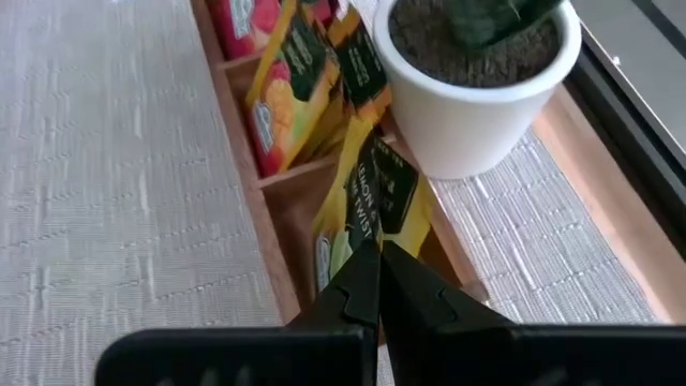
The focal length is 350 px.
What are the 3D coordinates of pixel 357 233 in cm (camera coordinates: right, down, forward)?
(0.3, 1.3, 11.5)

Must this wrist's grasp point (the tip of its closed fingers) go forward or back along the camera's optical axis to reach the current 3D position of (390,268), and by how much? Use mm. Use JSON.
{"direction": "back", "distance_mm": 27}

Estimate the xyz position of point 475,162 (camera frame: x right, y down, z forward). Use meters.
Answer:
(0.069, -0.017, 0.188)

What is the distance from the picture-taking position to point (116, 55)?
10.07 inches

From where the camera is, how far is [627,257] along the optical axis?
184mm

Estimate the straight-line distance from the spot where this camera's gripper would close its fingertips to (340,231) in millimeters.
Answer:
21

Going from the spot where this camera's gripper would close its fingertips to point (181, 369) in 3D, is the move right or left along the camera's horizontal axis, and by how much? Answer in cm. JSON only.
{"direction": "left", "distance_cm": 2.8}

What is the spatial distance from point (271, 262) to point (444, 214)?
0.075 metres

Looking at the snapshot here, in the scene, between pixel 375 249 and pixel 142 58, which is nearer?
pixel 375 249

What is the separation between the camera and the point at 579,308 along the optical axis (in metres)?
0.174

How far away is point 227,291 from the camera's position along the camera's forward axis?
182 millimetres

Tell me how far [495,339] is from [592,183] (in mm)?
209

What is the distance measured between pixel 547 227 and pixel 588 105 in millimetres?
92

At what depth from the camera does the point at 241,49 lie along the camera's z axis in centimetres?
20.1

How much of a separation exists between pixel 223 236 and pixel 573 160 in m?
0.213

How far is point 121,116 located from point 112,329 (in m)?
0.138

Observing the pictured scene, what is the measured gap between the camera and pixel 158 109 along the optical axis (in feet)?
0.766

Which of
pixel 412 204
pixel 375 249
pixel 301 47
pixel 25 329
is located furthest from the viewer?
pixel 25 329

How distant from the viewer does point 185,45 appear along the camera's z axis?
0.258 metres

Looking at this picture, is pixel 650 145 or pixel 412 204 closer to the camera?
pixel 412 204

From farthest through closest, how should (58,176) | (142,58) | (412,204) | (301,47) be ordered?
1. (142,58)
2. (58,176)
3. (301,47)
4. (412,204)

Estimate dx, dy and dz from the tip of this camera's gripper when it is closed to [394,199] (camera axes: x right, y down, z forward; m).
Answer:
(0.005, -0.017, 0.009)

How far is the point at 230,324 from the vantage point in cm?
17.6

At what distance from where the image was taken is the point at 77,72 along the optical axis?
25.0 centimetres

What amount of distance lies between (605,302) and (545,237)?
0.136 feet

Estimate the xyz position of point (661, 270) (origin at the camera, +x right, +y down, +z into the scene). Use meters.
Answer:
(0.164, 0.040, 0.181)

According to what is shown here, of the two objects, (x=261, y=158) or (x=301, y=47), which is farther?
(x=261, y=158)
